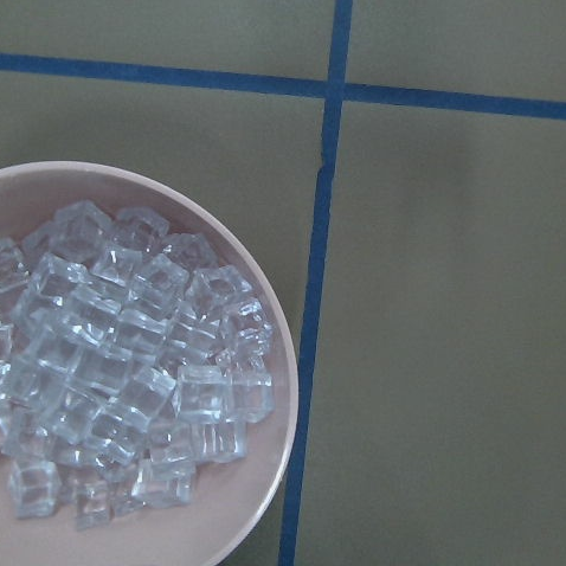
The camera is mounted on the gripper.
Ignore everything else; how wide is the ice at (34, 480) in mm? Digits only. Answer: 27
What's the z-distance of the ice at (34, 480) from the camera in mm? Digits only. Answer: 289
